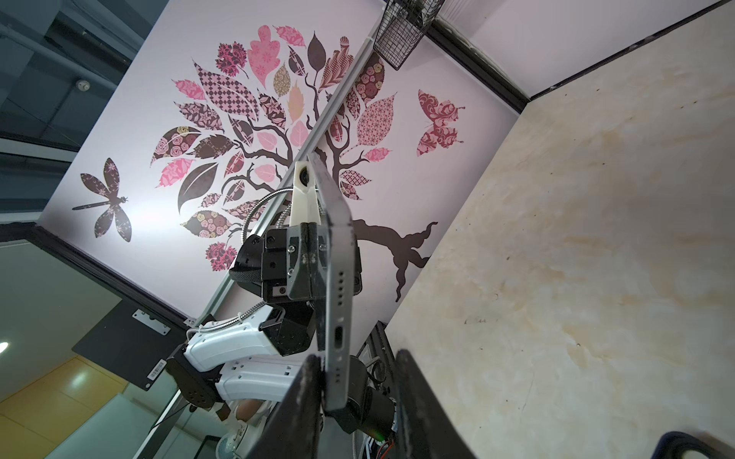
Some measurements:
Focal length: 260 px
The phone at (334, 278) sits seven centimetres from the camera.
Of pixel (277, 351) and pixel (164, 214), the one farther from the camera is pixel (164, 214).
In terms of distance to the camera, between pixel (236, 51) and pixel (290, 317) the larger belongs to pixel (236, 51).
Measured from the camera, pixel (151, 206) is seventy centimetres away.
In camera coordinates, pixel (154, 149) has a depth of sixty-nine centimetres.
